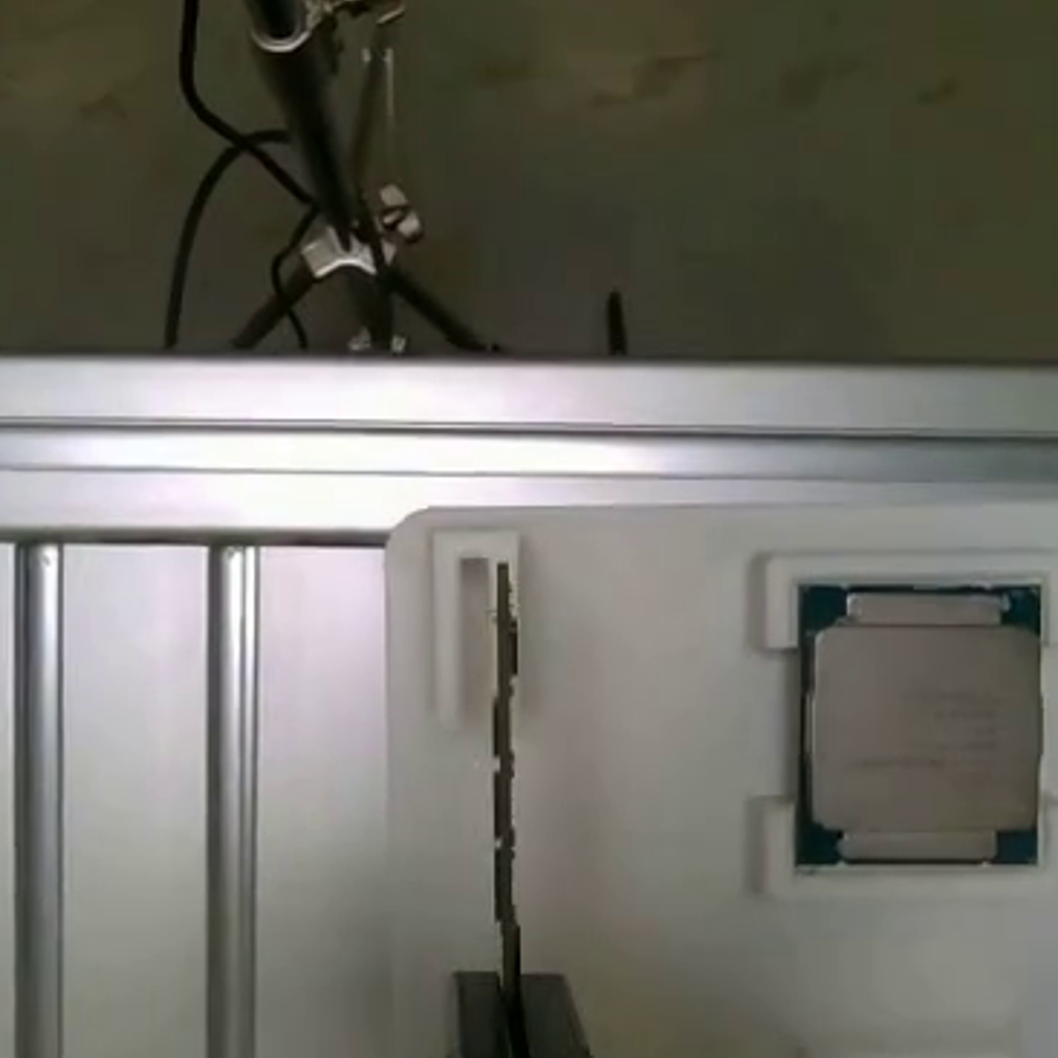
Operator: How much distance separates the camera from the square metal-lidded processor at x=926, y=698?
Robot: 20.7 cm
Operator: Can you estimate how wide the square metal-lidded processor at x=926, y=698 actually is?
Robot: 4.3 cm
